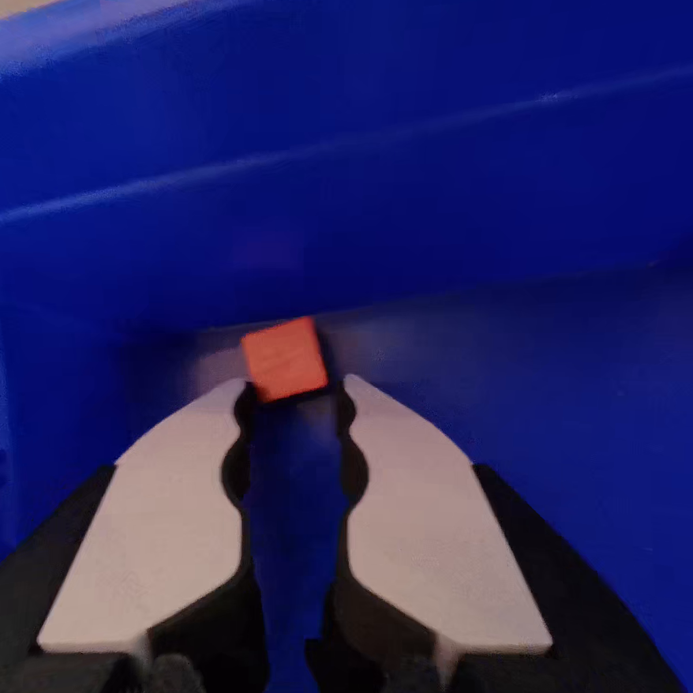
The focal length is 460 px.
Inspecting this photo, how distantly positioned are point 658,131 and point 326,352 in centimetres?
9.1

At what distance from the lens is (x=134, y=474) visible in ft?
0.273

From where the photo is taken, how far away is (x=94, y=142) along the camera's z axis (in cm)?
6.9

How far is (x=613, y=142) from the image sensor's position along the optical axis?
3.53 inches

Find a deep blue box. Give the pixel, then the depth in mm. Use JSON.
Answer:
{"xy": [279, 119], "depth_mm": 72}

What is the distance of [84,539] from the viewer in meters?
0.068

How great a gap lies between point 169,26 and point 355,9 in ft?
0.067

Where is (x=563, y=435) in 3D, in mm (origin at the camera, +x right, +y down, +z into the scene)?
(62, 28, 140)

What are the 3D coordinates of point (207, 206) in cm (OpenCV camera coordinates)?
(-2.7, -2.5, 8.9)

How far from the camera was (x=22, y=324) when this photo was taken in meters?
0.114

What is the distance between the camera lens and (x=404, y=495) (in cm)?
8.4

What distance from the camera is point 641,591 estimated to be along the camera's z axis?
0.131m

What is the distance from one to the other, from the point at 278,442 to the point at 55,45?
0.368 feet

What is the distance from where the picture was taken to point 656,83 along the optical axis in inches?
3.09
